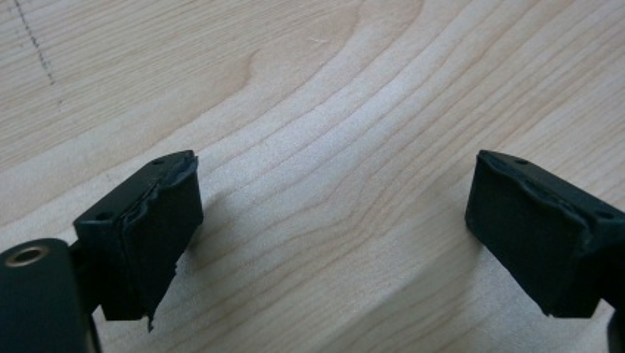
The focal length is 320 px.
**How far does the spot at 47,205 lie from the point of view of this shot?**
Depth: 10.2 cm.

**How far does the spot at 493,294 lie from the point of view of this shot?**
Depth: 9.3 cm.

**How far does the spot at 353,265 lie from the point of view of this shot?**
Depth: 9.7 cm.

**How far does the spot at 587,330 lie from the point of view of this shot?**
Depth: 8.9 cm.

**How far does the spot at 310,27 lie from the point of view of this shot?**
Depth: 13.5 cm.

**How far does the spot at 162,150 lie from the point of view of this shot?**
Depth: 11.0 cm.

